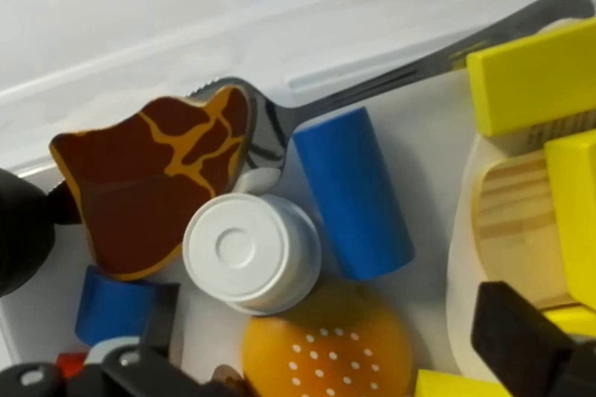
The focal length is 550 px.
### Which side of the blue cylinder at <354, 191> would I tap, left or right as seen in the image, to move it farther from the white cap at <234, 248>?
left

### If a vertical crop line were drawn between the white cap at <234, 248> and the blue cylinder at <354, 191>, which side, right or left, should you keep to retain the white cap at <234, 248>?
left

